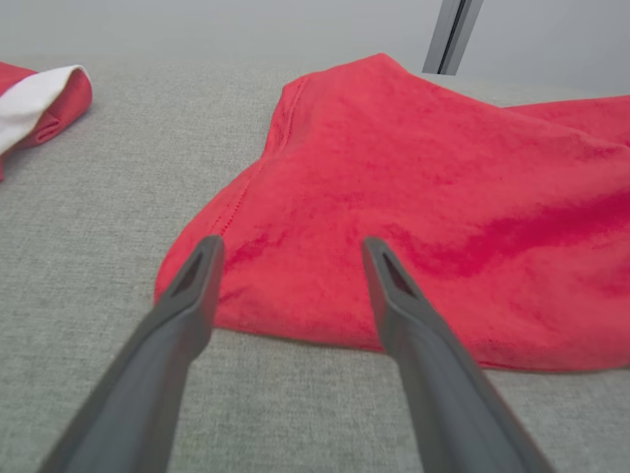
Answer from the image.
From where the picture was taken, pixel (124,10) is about 59.9 cm away.
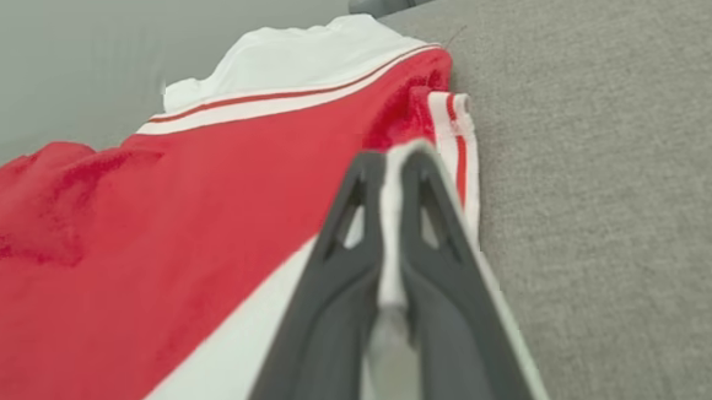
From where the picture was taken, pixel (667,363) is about 14.0 cm away.
